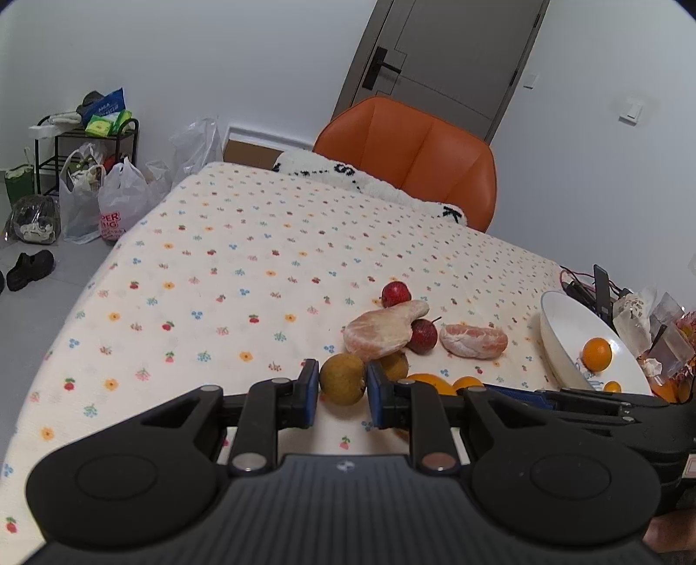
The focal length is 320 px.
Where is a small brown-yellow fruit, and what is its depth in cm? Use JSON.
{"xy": [342, 375], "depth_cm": 14.9}
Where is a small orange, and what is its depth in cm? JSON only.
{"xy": [598, 350], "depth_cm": 28.1}
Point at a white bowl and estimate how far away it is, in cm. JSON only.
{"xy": [569, 324], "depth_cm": 34.0}
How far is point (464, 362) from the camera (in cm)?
24.3
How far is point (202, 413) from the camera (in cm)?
7.9
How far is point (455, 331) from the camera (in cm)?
24.7
